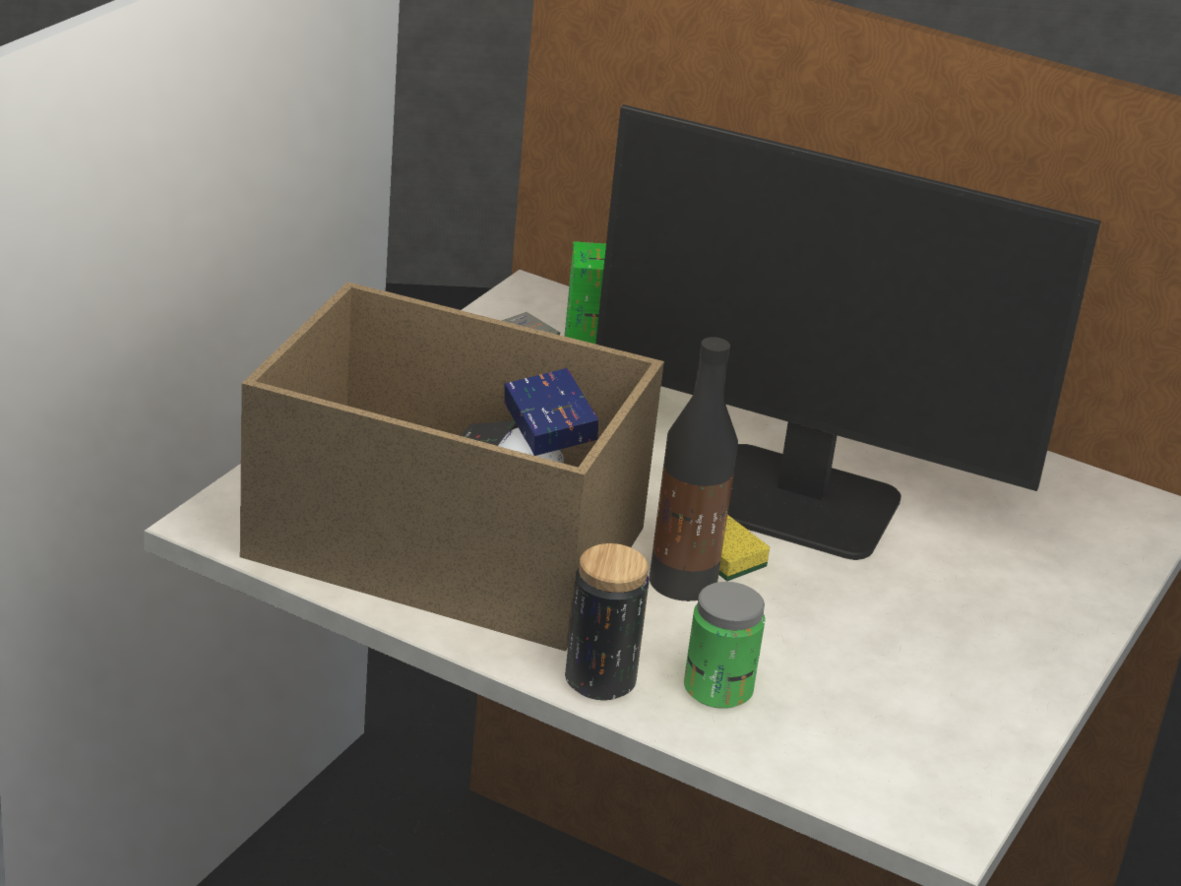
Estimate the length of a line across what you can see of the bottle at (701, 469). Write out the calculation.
True span ≈ 7.4 cm
Edge pixels: (664, 464), (733, 474)
Apparent span = √((733 - 664)² + (474 - 464)²) = 70 px
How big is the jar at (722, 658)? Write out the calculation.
True span ≈ 13.0 cm
Edge pixels: (716, 707), (734, 582)
Apparent span = √((734 - 716)² + (707 - 582)²) = 126 px
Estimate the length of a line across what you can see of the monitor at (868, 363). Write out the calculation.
True span ≈ 53.8 cm
Edge pixels: (600, 298), (1056, 409)
Apparent span = √((1056 - 600)² + (409 - 298)²) = 469 px
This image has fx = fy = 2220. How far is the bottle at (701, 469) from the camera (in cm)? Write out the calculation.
Distance from the camera = focal length · true span / apparent span = 2220 · 7.4 / 70 = 234.7 cm
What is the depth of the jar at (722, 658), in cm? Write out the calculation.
Distance from the camera = focal length · true span / apparent span = 2220 · 13.0 / 126 = 229.0 cm
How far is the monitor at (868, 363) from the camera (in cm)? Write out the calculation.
Distance from the camera = focal length · true span / apparent span = 2220 · 53.8 / 469 = 254.7 cm
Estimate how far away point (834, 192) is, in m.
2.410
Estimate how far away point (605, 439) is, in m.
2.277
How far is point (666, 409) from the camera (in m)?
2.779
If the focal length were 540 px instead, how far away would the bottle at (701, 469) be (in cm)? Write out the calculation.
Distance from the camera = focal length · true span / apparent span = 540 · 7.4 / 70 = 57.1 cm
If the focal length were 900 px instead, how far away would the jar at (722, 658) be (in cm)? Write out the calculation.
Distance from the camera = focal length · true span / apparent span = 900 · 13.0 / 126 = 92.9 cm
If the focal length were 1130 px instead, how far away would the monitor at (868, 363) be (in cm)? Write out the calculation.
Distance from the camera = focal length · true span / apparent span = 1130 · 53.8 / 469 = 129.6 cm
